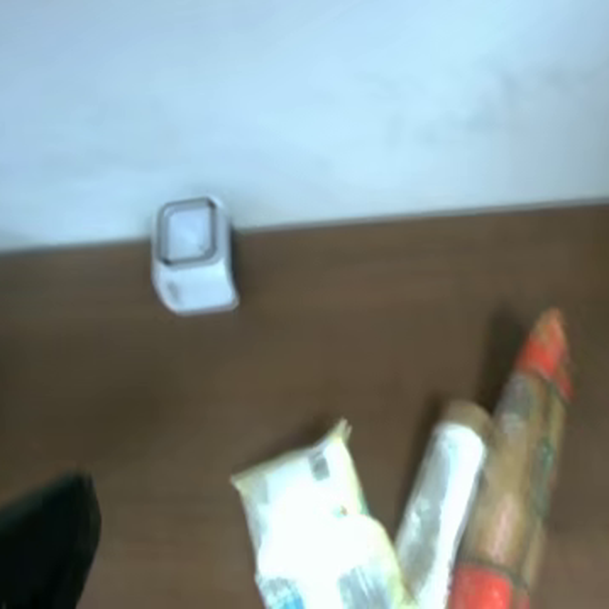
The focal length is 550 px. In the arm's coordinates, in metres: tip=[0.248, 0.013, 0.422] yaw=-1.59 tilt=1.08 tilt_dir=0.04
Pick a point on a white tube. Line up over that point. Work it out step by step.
White tube: at (444, 498)
Going straight down, the gripper lands: below the picture
Offset right in the picture ≈ 0.029 m
Offset up in the picture ≈ 0.126 m
Picture right, in the arm's axes = (cos(yaw), sin(yaw)) = (cos(-1.59), sin(-1.59)) = (-0.019, -1.000)
Picture up, in the arm's axes = (-sin(yaw), cos(yaw)) = (1.000, -0.019)
Move = offset right × picture right + offset up × picture up = 0.029 × (-0.019, -1.000) + 0.126 × (1.000, -0.019) = (0.125, -0.031) m
Goal = tip + move = (0.248, 0.013) + (0.125, -0.031) = (0.373, -0.018) m
Length of the move = √(0.125² + (-0.031)²) = 0.129 m
Lined up before moving (within 0.02 m)? 0.129 ≥ 0.02, so no
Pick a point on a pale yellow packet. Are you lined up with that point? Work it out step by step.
Pale yellow packet: at (317, 533)
Going straight down, the gripper lands: below the picture
Offset right in the picture ≈ -0.080 m
Offset up in the picture ≈ 0.094 m
Picture right, in the arm's axes = (cos(yaw), sin(yaw)) = (cos(-1.59), sin(-1.59)) = (-0.019, -1.000)
Picture up, in the arm's axes = (-sin(yaw), cos(yaw)) = (1.000, -0.019)
Move = offset right × picture right + offset up × picture up = -0.080 × (-0.019, -1.000) + 0.094 × (1.000, -0.019) = (0.096, 0.078) m
Goal = tip + move = (0.248, 0.013) + (0.096, 0.078) = (0.344, 0.091) m
Length of the move = √(0.096² + 0.078²) = 0.124 m
Lined up (within 0.02 m)? 0.124 ≥ 0.02, so no
